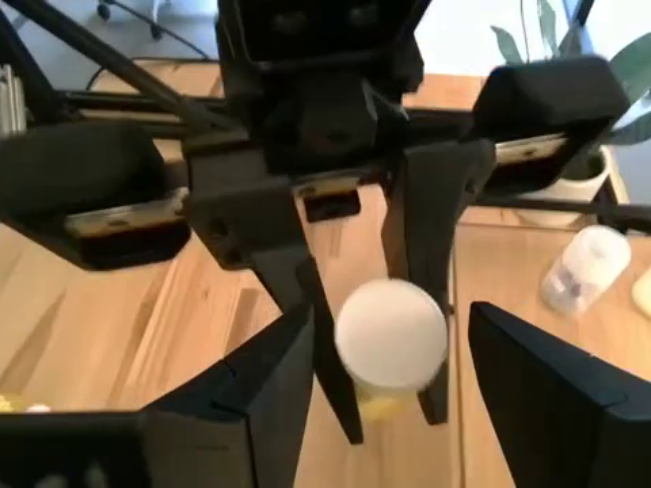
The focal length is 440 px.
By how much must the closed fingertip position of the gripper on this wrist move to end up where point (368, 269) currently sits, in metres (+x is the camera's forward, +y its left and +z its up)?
(0.386, -0.031, -0.009)

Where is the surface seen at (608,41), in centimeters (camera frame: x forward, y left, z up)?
(218.9, -148.4, 106.7)

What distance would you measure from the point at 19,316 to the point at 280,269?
469 mm

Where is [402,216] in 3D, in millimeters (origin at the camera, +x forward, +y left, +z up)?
(144, -26, 9)

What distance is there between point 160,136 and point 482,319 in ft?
2.035

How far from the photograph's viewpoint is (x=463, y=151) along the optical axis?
14.5cm

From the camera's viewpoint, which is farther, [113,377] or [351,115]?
[113,377]

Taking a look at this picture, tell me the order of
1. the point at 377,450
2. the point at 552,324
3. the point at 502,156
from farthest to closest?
the point at 377,450
the point at 552,324
the point at 502,156

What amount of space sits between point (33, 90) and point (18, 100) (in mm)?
23

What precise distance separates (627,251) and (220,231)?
0.783 feet

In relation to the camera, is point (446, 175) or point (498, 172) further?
point (498, 172)

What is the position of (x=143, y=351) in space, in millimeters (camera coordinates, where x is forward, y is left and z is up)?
(455, 183, -108)

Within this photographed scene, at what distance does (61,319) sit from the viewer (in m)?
0.481

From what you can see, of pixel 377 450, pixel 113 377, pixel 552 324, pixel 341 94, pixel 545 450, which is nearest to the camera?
pixel 545 450

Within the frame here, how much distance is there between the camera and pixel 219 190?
0.126 metres

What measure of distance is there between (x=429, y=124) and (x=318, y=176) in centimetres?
4.4

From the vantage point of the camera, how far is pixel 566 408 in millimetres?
64

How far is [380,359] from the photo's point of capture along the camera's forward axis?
9.6 cm

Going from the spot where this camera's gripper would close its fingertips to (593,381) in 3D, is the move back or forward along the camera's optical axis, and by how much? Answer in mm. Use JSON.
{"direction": "back", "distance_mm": 45}

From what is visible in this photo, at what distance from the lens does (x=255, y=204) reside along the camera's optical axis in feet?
0.420

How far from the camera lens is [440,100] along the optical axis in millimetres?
650

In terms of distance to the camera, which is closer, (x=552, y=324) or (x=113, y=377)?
(x=552, y=324)

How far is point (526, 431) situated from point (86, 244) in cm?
13.9

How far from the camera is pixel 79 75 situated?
73.8 centimetres

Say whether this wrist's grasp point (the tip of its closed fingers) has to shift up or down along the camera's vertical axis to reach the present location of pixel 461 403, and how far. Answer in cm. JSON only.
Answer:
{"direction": "down", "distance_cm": 7.9}

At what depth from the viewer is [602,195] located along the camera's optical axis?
50.7 centimetres

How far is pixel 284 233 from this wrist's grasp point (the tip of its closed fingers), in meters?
0.046
